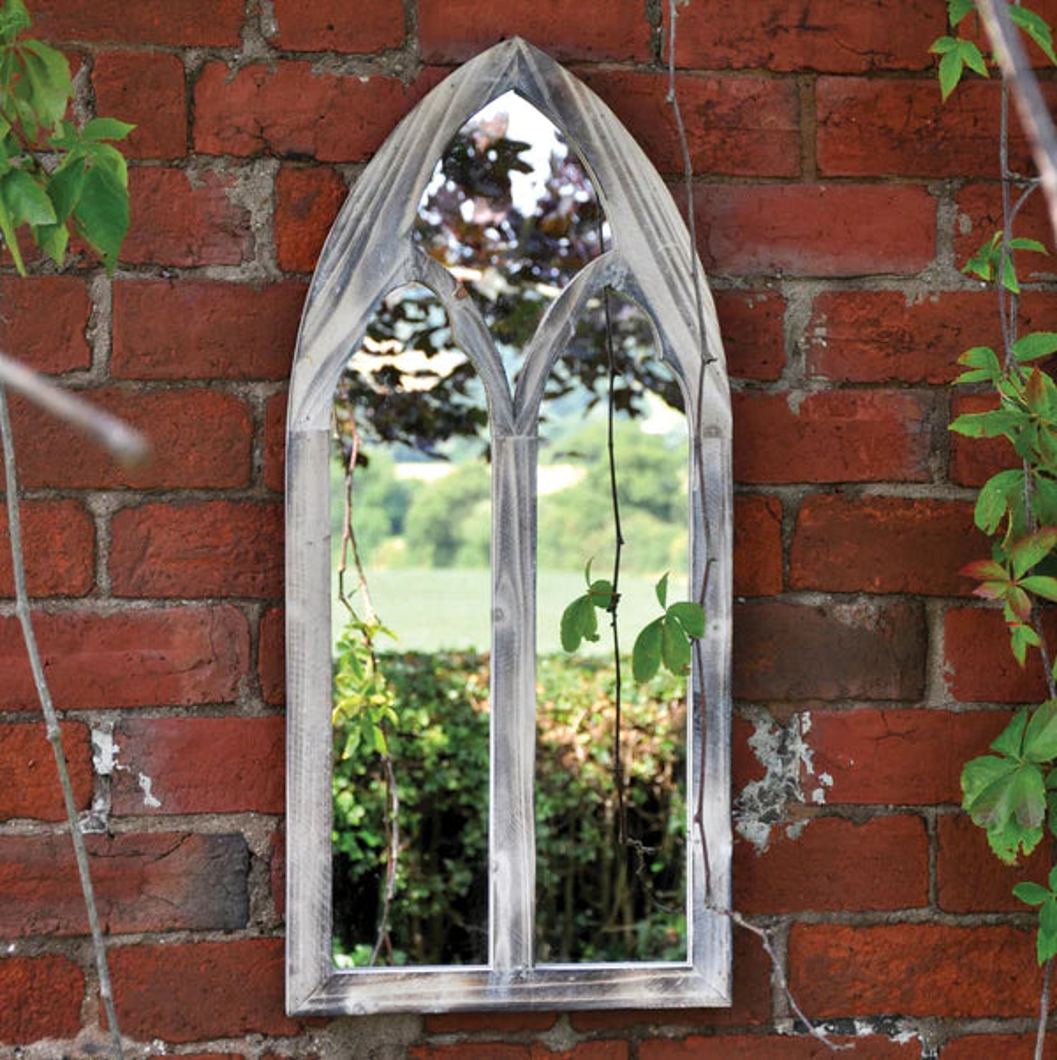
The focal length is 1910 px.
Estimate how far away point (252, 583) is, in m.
1.382
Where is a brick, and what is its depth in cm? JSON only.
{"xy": [772, 1046], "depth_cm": 141.3}
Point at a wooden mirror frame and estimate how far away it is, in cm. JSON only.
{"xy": [314, 377], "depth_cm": 137.0}
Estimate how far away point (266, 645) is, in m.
1.385
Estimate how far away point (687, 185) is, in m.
1.372
